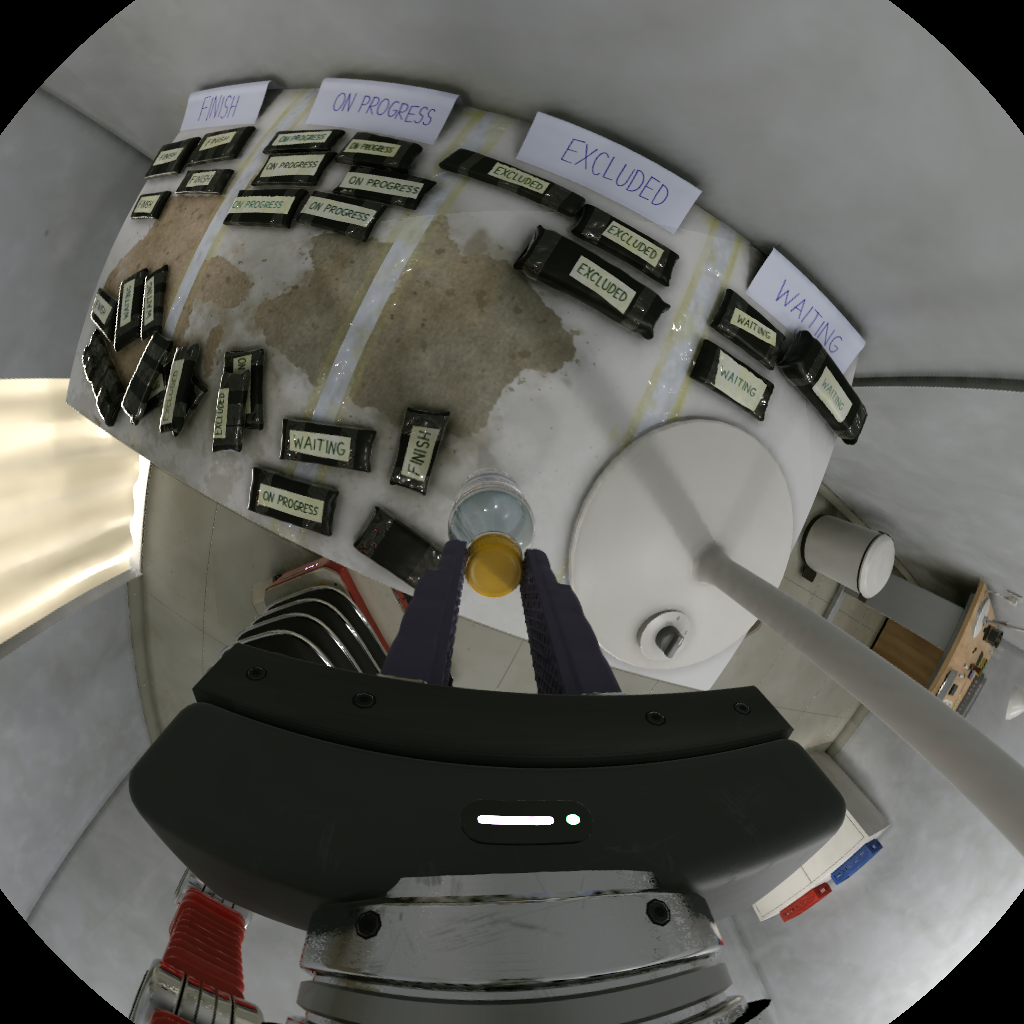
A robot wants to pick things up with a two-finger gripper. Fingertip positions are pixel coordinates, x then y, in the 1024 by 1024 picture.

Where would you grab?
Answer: [[391, 439], [448, 457]]

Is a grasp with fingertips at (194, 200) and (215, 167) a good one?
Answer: Yes

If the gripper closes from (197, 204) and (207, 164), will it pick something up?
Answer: No

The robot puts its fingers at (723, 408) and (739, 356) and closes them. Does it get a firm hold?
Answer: Yes

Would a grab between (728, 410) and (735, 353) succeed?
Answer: Yes

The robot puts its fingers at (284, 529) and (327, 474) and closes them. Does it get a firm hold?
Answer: Yes

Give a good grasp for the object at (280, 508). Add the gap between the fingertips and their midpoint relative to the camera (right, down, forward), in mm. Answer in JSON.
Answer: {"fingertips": [[289, 529], [298, 468]], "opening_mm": 72, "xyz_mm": [-247, -14, 386]}

